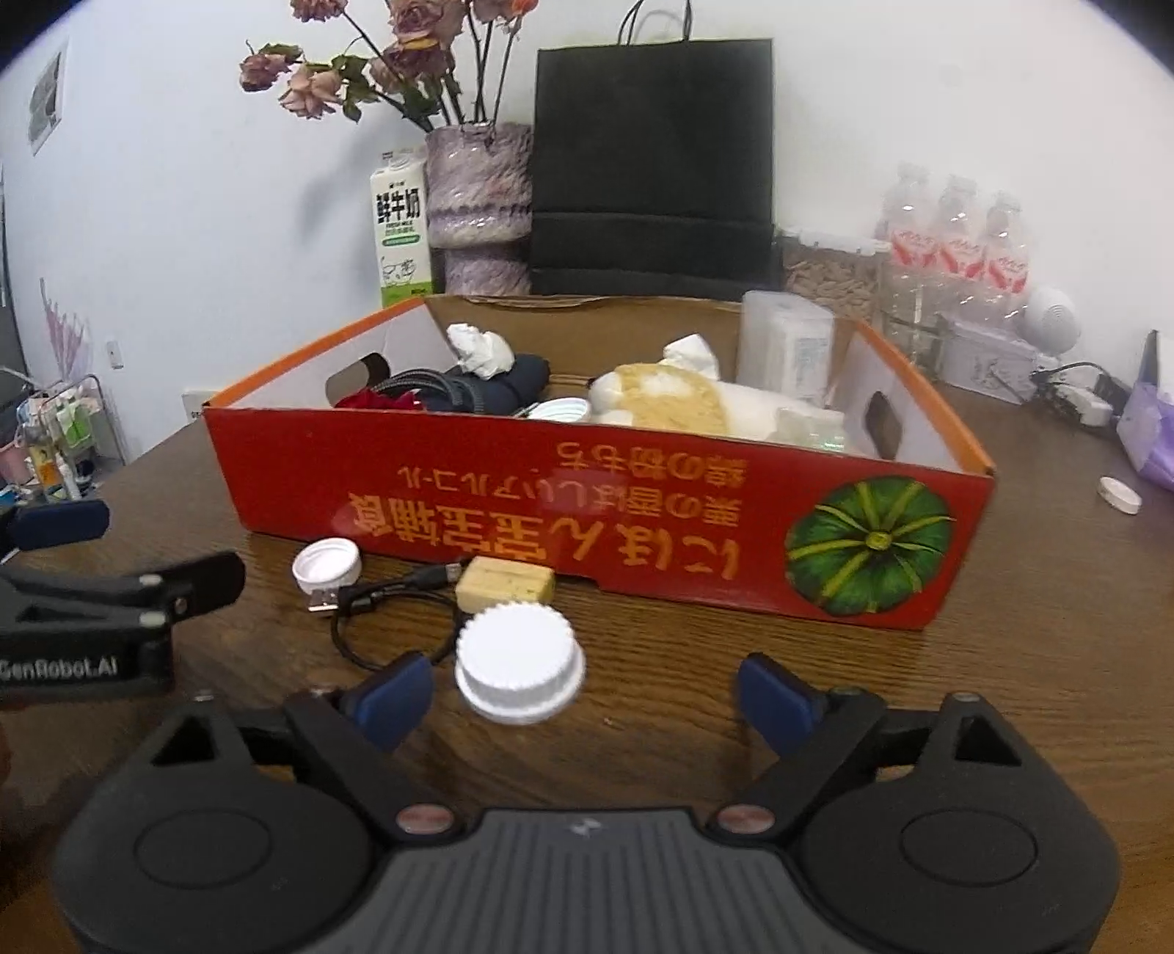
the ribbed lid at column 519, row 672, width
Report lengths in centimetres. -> 4 cm
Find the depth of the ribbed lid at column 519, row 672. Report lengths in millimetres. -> 162 mm
